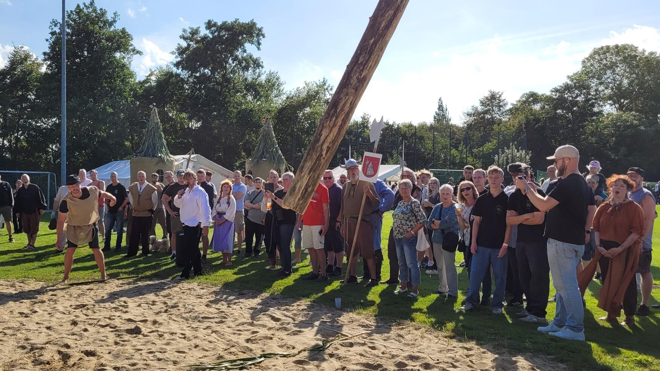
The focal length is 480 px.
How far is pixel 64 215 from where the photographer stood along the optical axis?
7.69 metres

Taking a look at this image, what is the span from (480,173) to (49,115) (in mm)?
35430

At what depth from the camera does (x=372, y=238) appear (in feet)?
26.5

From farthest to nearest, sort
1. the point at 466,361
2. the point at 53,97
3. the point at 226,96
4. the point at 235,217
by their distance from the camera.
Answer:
the point at 226,96
the point at 53,97
the point at 235,217
the point at 466,361

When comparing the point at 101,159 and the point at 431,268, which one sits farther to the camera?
the point at 101,159

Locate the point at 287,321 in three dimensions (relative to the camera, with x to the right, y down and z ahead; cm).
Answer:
(-52, 166, 582)

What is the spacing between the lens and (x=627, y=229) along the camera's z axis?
223 inches

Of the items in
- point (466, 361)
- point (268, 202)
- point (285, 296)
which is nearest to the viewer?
point (466, 361)

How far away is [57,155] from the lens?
3502cm

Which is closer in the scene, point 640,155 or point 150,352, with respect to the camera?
point 150,352

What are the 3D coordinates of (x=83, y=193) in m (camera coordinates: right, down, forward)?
(-4.07, 0.12, 7.77)

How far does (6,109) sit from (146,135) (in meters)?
20.2

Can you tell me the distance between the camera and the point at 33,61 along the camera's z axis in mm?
37006

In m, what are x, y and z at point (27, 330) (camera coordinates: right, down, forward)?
(-3.38, 1.62, 5.27)

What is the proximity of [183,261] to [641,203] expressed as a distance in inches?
293

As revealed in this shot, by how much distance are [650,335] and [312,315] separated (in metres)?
3.87

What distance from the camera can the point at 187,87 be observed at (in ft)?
133

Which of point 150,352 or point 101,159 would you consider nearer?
point 150,352

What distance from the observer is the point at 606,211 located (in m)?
5.97

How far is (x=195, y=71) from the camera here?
40.1m

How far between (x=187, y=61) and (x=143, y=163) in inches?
860

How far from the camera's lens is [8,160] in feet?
111

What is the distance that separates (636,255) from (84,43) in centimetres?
3818
